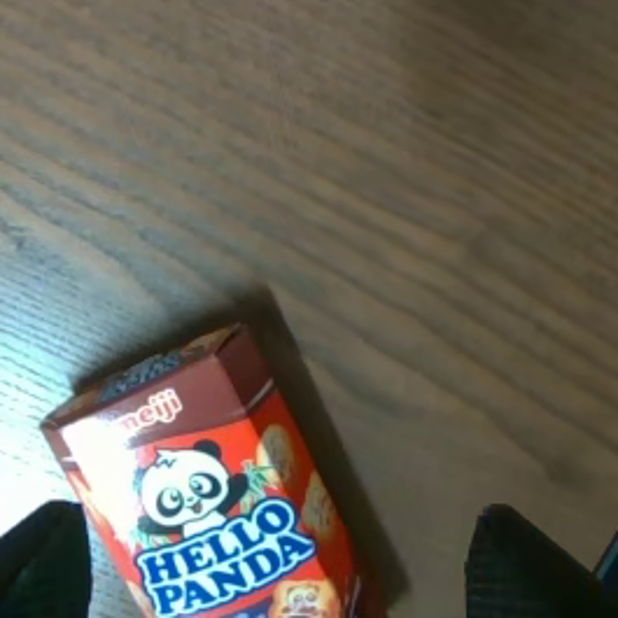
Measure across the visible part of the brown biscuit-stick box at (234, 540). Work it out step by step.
Physical size ~ 7.5 cm
Edges: (131, 592), (330, 493)
Size in the image = sqrt((330 - 131)**2 + (592 - 493)**2) = 222 px
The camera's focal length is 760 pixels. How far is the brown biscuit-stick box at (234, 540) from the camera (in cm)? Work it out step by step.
Distance from the camera = focal length * physical size / size in the image = 760 * 7.5 / 222 = 25.7 cm
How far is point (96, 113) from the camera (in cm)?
26.8
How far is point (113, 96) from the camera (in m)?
0.267
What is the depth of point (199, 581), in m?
0.253
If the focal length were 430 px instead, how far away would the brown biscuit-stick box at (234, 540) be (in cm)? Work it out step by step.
Distance from the camera = focal length * physical size / size in the image = 430 * 7.5 / 222 = 14.5 cm
